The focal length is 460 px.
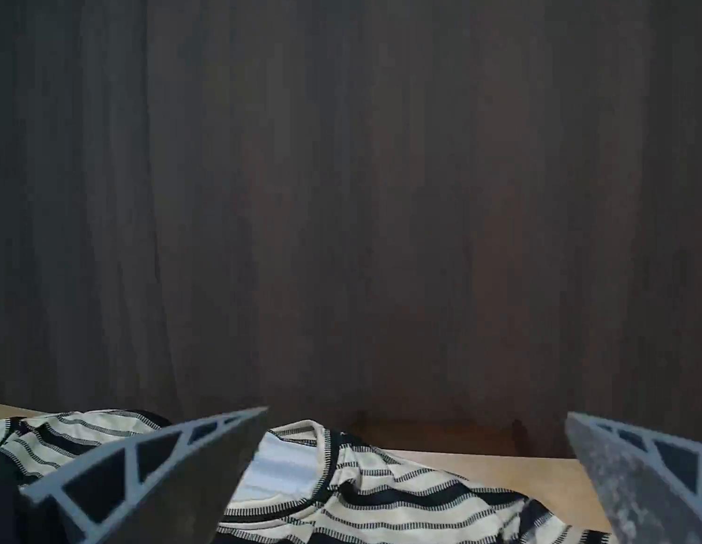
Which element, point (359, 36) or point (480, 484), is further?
point (359, 36)

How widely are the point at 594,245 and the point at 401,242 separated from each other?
397mm

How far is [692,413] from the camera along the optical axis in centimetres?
87.4

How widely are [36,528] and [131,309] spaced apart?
3.788 feet

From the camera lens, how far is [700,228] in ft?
2.596

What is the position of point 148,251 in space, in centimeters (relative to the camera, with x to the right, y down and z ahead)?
(-46.3, -4.6, 106.5)

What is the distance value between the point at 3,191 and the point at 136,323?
48.2cm

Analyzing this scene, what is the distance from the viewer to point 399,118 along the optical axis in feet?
2.964

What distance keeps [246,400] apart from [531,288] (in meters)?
0.716

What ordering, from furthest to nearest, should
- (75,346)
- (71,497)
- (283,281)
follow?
1. (75,346)
2. (283,281)
3. (71,497)

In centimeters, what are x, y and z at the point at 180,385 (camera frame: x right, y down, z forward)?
(-42.4, 27.7, 113.5)

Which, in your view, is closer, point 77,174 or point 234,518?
point 234,518

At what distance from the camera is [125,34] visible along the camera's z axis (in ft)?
3.182

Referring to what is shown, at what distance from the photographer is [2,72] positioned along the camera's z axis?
1.047m

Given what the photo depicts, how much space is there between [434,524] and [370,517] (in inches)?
1.82

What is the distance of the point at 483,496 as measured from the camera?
0.316 meters

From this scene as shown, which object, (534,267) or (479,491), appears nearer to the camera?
(479,491)

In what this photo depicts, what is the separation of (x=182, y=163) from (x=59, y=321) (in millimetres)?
543

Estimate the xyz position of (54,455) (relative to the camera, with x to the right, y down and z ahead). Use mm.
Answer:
(-272, 163, 397)

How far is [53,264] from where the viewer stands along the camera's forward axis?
3.686 feet

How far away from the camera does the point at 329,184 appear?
96.2 cm

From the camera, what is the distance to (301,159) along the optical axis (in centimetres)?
96.1

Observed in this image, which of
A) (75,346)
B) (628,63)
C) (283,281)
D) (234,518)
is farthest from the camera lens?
(75,346)
